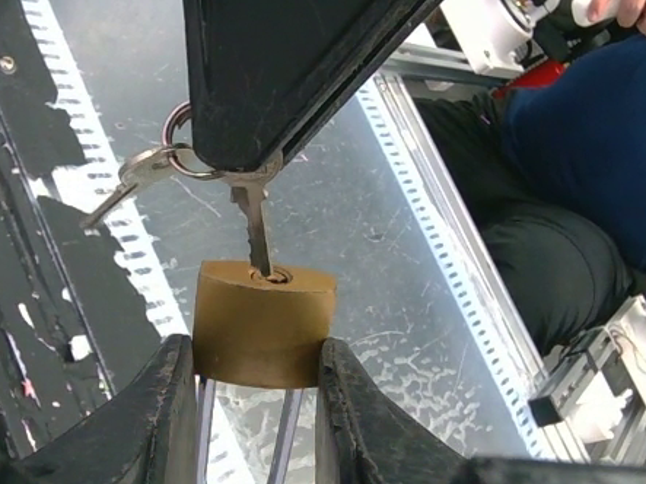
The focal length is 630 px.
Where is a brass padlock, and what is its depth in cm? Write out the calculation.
Pixel: (261, 327)
Edge pixels: (195, 318), (328, 333)
Apparent size = sqrt((328 - 195)^2 + (333 - 318)^2) = 134 px
Real size: about 2.9 cm
Distance from the camera = focal length * real size / apparent size = 630 * 2.9 / 134 = 13.6 cm
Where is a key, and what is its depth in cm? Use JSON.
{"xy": [145, 168], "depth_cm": 11.7}
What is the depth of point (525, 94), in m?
0.998
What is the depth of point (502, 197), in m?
0.934
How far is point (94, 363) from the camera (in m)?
0.342
